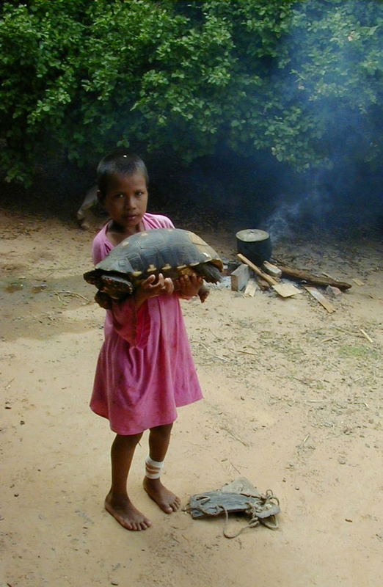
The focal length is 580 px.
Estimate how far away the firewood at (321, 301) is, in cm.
538.7
